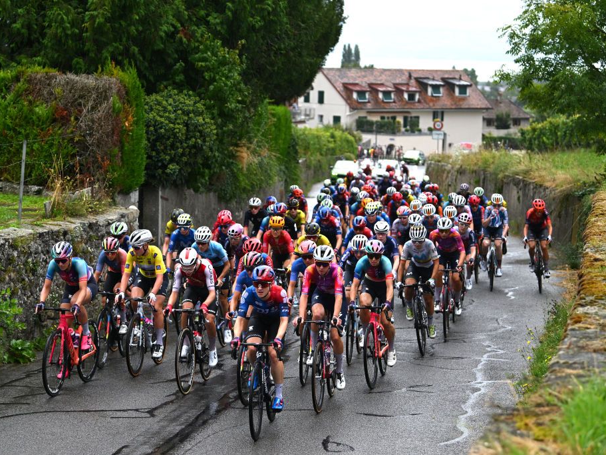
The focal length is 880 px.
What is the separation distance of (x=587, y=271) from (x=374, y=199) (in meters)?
15.5

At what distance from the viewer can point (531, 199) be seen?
31.4 meters

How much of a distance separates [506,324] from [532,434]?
1132 cm

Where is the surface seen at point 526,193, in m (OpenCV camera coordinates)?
(8.13, -1.23, 32.19)

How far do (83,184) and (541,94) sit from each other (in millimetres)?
12245

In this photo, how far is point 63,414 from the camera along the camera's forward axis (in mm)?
9486

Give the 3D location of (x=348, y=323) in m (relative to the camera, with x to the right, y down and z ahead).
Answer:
(0.61, 1.30, 11.99)

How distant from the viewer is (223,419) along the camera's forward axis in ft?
30.9

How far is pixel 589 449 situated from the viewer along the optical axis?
12.5 feet

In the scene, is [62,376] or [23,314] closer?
[62,376]

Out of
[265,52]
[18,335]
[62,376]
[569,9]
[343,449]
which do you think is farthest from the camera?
[265,52]

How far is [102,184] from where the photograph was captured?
1777 cm

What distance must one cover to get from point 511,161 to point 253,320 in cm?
2891

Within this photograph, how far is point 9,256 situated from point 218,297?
3.01 m

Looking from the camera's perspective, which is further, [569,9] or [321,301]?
[569,9]

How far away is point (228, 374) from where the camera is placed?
11627mm

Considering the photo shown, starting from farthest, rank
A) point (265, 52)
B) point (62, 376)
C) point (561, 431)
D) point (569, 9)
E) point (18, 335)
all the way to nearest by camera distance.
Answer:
point (265, 52), point (569, 9), point (18, 335), point (62, 376), point (561, 431)

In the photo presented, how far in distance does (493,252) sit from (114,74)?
902 centimetres

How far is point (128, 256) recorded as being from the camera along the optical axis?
12.0 m

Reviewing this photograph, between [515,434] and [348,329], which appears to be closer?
[515,434]

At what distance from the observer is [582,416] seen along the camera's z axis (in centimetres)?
404

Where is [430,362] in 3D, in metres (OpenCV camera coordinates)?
(1.78, 1.87, 12.30)

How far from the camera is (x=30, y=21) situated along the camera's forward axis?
2070 centimetres
